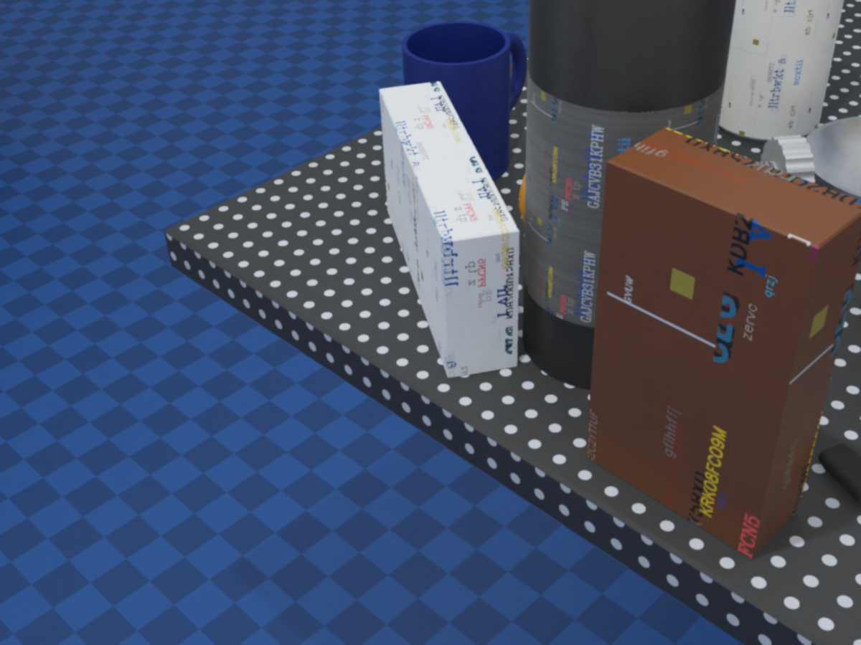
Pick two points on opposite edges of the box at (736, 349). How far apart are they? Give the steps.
Real size ≈ 9.6 cm
Edge pixels: (595, 315), (831, 373)
Size in pixels = sqrt((831 - 595)^2 + (373 - 315)^2) = 243 px
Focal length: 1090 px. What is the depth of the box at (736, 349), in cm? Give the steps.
Distance from the camera = focal length * real size / size in pixels = 1090 * 9.6 / 243 = 43.1 cm
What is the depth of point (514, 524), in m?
1.350
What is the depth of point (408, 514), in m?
1.369
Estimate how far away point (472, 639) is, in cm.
121.7
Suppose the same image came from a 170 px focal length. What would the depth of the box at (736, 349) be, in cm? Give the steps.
Distance from the camera = focal length * real size / size in pixels = 170 * 9.6 / 243 = 6.7 cm
